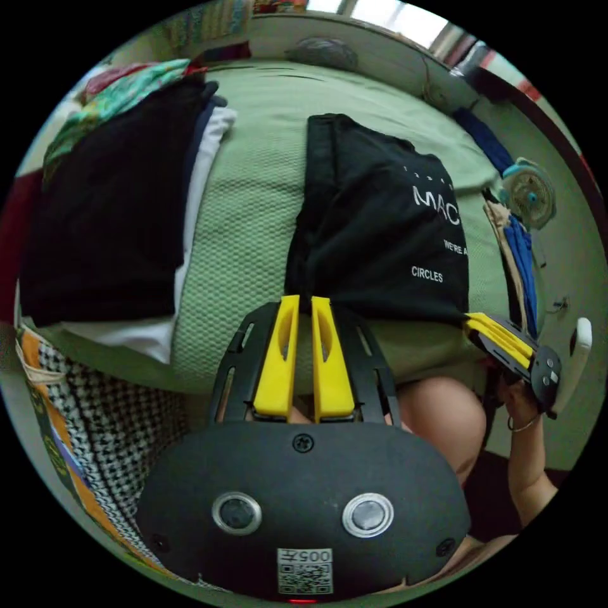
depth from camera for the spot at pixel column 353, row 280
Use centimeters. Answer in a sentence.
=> Along the camera's viewing axis, the spot at pixel column 353, row 280 is 21.1 centimeters out.
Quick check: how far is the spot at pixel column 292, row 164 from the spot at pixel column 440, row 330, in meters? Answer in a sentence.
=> distance from the spot at pixel column 292, row 164 to the spot at pixel column 440, row 330 is roughly 0.326 meters
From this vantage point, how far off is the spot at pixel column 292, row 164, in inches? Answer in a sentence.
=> In camera coordinates, the spot at pixel column 292, row 164 has a depth of 8.2 inches.
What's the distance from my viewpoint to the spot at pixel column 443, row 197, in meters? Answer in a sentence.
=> Looking through the camera, the spot at pixel column 443, row 197 is about 0.227 meters away.
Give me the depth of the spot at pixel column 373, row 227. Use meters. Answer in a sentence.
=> In camera coordinates, the spot at pixel column 373, row 227 has a depth of 0.198 meters.
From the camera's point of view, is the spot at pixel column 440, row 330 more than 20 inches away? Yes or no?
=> no
